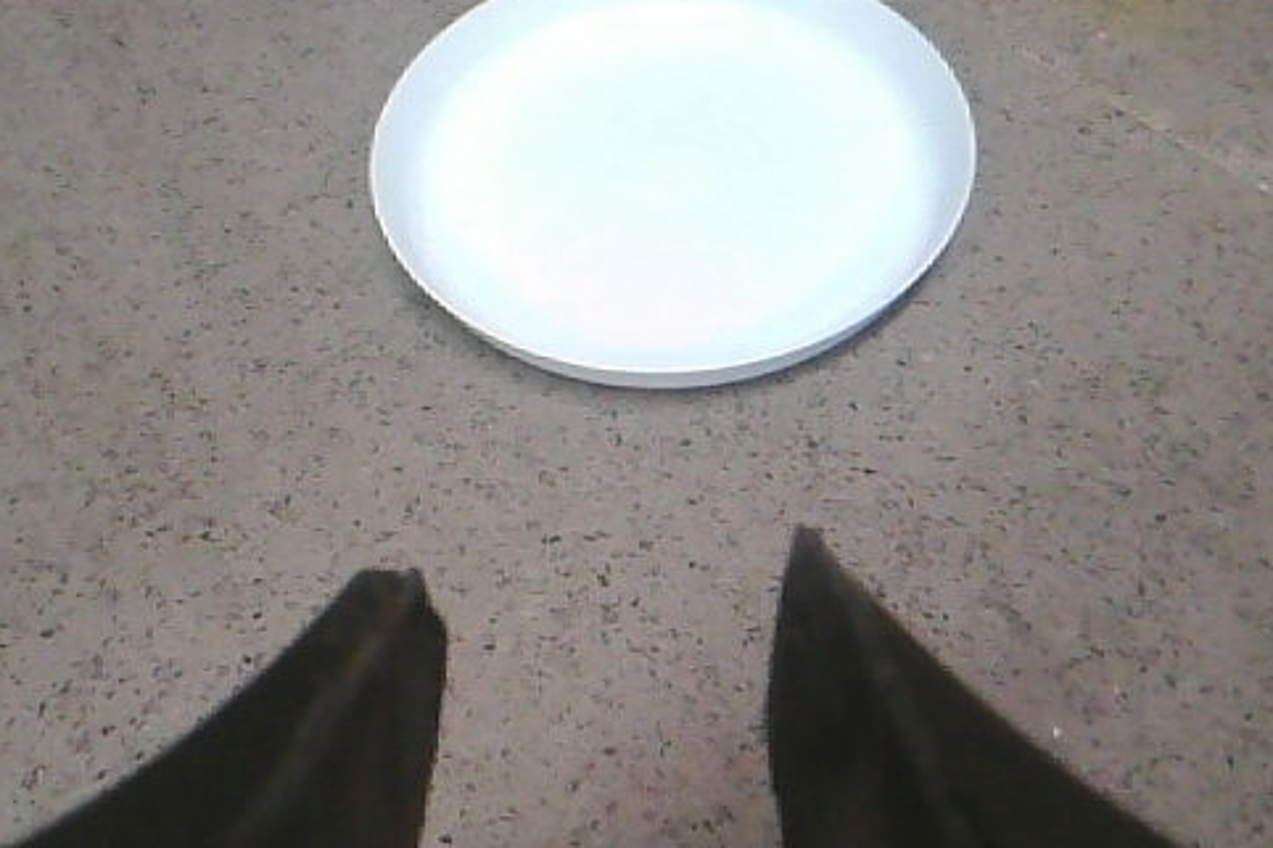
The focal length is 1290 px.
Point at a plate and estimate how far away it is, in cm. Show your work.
Position in the image: (666, 167)
Endpoints: (371, 170), (973, 170)
Span in the image = 973 - 371 = 602 px
Physical span ≈ 18.2 cm
Distance = focal length * physical span / span in the image = 1290 * 18.2 / 602 = 39.0 cm
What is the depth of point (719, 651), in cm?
31.6
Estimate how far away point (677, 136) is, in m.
0.422
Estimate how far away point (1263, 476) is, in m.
0.333
